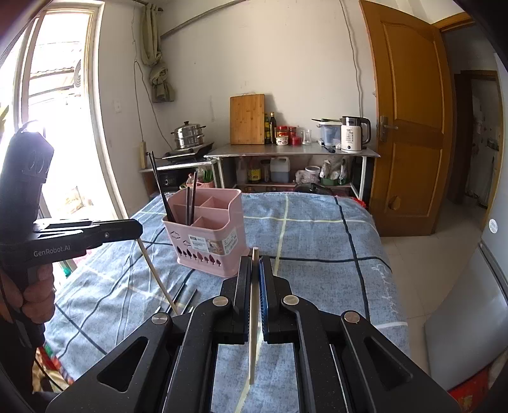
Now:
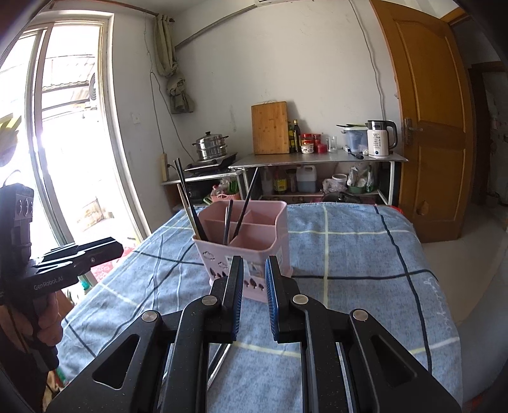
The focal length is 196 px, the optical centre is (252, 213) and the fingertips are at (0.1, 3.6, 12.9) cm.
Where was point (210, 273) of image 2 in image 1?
[177, 251]
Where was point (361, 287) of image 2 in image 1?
[309, 268]
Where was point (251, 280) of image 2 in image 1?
[210, 256]
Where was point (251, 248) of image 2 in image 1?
[209, 228]
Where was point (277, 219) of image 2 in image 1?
[231, 204]
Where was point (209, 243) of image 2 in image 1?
[175, 224]
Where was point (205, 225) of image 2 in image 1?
[173, 209]
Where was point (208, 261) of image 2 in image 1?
[175, 240]
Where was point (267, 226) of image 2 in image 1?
[222, 210]
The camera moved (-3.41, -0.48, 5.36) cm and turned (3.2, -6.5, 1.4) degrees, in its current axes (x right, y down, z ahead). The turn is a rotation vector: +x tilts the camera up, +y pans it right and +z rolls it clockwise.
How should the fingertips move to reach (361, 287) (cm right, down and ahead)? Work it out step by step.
In image 1: (309, 268)
Lens distortion: too large to triangulate
Depth ≈ 27.3 cm
Right of the camera ≈ 18.1 cm
Down from the camera ≈ 12.3 cm
From the fingertips = (right, down, depth) - fingertips = (18.1, 12.3, 27.3) - (0.1, 3.6, 12.9) = (18.0, 8.7, 14.4) cm
Is that point where the fingertips would close? no
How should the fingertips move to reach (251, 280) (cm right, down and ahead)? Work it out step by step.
In image 1: (210, 256)
Lens distortion: too large to triangulate
Depth ≈ 29.4 cm
Right of the camera ≈ -0.2 cm
Down from the camera ≈ 10.4 cm
From the fingertips = (right, down, depth) - fingertips = (-0.2, 10.4, 29.4) - (0.1, 3.6, 12.9) = (-0.3, 6.8, 16.5) cm
Is that point where the fingertips would close? no
